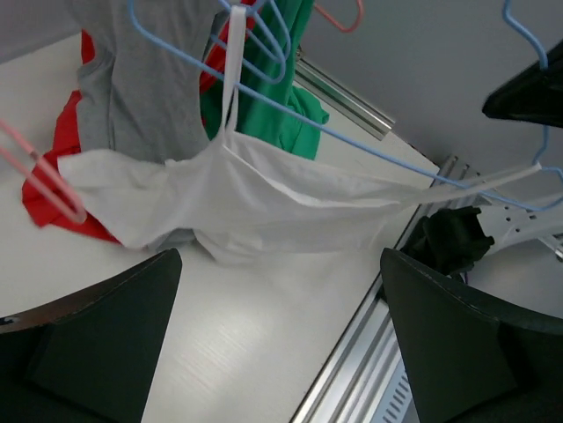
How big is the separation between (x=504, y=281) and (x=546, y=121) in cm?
49.8

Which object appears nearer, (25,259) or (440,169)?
(25,259)

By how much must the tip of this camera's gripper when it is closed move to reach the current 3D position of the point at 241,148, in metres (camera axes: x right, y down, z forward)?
(-0.036, -0.079, 0.161)

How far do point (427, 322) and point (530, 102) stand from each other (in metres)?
0.215

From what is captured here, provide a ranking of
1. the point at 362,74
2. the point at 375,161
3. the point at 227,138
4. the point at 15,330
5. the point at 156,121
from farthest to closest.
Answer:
the point at 362,74, the point at 375,161, the point at 156,121, the point at 227,138, the point at 15,330

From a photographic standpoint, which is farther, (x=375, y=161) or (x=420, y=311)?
(x=375, y=161)

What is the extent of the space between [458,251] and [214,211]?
0.335 meters

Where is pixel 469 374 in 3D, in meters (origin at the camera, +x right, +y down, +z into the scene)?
(0.044, 0.037, 0.081)

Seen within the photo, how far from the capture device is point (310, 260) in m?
0.555

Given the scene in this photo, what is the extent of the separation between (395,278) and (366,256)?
1.532 ft

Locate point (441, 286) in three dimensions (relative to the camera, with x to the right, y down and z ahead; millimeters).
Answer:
(46, 20, 100)

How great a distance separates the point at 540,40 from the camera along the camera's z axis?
535mm

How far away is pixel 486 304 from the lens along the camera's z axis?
0.283 feet

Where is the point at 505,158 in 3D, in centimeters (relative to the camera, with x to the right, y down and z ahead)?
(46.0, -12.2, 70.7)

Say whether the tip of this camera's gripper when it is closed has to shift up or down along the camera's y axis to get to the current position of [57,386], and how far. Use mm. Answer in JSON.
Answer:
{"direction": "down", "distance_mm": 18}

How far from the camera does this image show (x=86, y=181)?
448 millimetres

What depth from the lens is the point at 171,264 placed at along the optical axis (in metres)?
0.141

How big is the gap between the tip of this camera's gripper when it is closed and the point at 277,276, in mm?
385

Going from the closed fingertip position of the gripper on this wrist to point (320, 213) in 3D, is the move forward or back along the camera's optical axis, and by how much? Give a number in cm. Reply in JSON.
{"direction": "forward", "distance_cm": 20.2}

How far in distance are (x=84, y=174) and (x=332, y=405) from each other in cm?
44.8

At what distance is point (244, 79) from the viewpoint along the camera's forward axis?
0.445m

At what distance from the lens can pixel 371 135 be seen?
0.729 metres

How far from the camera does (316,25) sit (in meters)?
0.738

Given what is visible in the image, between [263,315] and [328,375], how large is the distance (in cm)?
12.3

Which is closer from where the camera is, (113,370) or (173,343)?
(113,370)

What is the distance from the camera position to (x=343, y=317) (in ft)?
1.724

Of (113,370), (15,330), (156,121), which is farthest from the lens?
(156,121)
